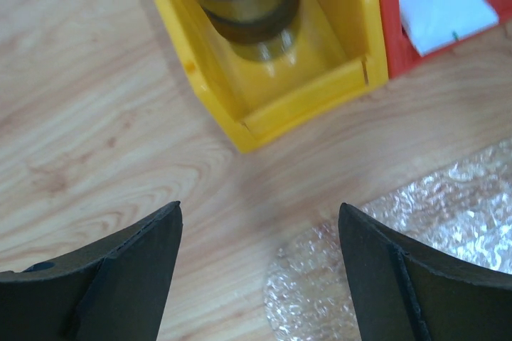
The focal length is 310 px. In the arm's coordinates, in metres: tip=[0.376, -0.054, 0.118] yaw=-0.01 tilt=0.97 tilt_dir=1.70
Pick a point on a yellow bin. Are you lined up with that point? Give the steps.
Yellow bin: pixel (262, 96)
Going straight down, the gripper lands at: (285, 202)
Error right in the picture ≈ -0.020 m
Error up in the picture ≈ 0.090 m
Picture right, in the arm's axes = (cos(yaw), sin(yaw)) = (cos(-0.01), sin(-0.01)) = (1.000, -0.010)
Picture up, in the arm's axes = (-sin(yaw), cos(yaw)) = (0.010, 1.000)
Move = error right * picture right + error up * picture up = -0.020 * (1.000, -0.010) + 0.090 * (0.010, 1.000) = (-0.019, 0.090) m
Target = tip + move = (0.376, -0.054) + (-0.019, 0.090) = (0.357, 0.036) m
Length of the move = sqrt((-0.019)^2 + 0.090^2) = 0.092 m
Lined up (within 0.02 m)? 0.092 >= 0.02, so no
